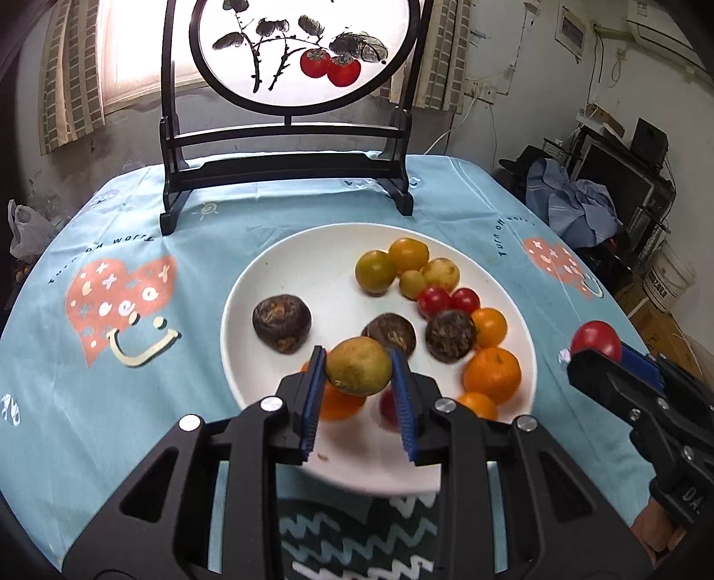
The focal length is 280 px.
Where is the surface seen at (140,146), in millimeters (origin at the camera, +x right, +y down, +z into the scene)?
(-804, -507, 681)

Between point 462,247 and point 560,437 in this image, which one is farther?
point 462,247

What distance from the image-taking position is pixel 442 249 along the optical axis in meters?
0.288

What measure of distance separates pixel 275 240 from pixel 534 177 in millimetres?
1079

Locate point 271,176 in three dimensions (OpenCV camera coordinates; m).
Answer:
(-0.124, -0.154, 0.366)

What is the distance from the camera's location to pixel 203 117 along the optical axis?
71.8 centimetres

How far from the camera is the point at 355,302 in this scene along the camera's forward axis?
250 millimetres

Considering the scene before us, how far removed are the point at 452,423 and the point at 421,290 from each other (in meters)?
0.183

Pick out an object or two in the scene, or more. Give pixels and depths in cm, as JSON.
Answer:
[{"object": "white plate", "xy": [313, 254], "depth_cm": 26.6}, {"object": "yellow-green fruit", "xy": [359, 365], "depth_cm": 10.6}, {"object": "round painted screen", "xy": [286, 170], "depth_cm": 36.8}]

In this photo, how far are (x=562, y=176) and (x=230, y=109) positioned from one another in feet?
4.385

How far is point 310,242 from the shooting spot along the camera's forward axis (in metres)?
0.267

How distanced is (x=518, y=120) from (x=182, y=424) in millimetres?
1495

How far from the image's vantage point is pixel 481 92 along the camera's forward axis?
884 mm

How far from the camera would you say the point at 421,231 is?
36.0 centimetres

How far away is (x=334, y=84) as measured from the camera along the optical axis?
290 mm

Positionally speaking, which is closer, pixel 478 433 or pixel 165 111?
pixel 478 433

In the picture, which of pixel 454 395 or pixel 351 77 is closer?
pixel 454 395

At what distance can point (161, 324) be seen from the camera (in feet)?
0.650
